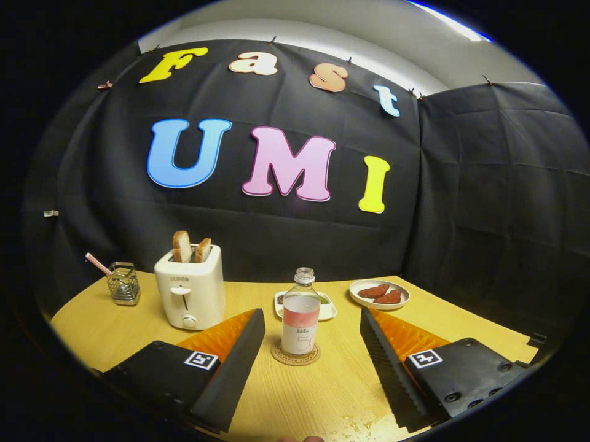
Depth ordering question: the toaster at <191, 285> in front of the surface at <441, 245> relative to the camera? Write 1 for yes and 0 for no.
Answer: 1
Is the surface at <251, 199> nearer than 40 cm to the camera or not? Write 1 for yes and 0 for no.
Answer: 0
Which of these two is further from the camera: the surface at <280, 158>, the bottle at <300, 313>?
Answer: My answer is the surface at <280, 158>.
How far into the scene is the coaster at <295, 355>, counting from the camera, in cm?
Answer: Approximately 27 cm.
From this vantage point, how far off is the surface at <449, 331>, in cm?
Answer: It's 31 cm away.
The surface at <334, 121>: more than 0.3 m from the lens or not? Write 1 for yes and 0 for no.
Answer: 1
